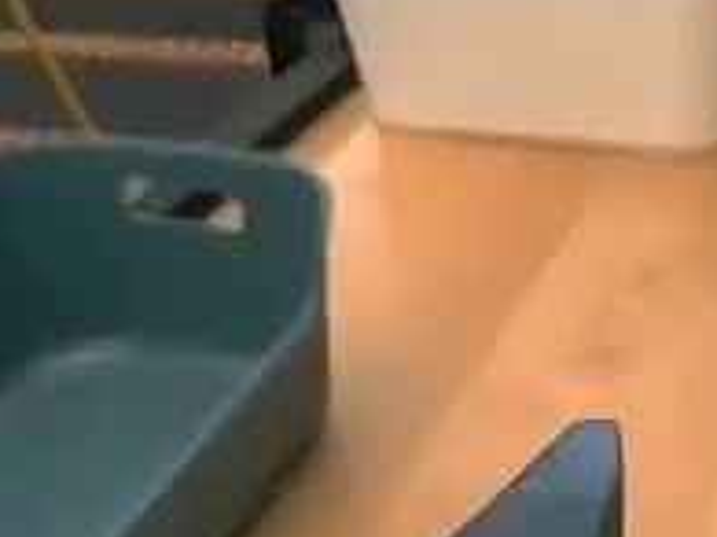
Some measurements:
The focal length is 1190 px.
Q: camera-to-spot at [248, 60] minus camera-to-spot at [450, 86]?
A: 2.493m
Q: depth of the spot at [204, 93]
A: 2.886m
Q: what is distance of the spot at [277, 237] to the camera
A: 0.387m
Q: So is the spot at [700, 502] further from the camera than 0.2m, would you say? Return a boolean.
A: true
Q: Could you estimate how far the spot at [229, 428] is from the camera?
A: 0.323m
